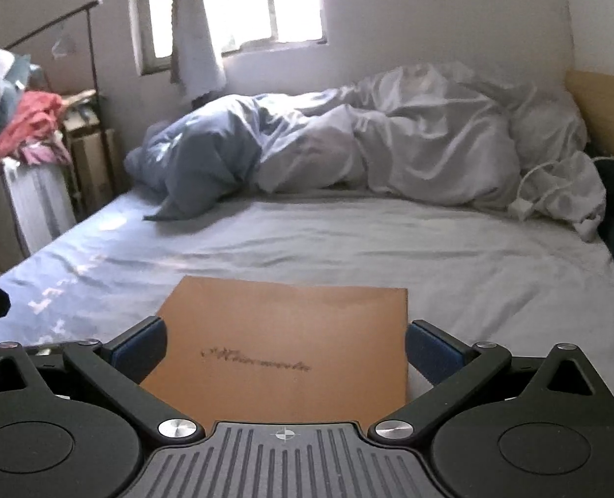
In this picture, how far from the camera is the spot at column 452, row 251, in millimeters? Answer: 698 mm
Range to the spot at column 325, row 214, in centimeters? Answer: 91.4 cm
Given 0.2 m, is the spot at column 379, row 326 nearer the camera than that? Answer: no
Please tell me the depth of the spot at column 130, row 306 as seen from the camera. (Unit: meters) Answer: 0.609 m
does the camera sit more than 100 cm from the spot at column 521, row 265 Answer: no
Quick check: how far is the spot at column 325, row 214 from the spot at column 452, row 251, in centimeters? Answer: 33.9 cm
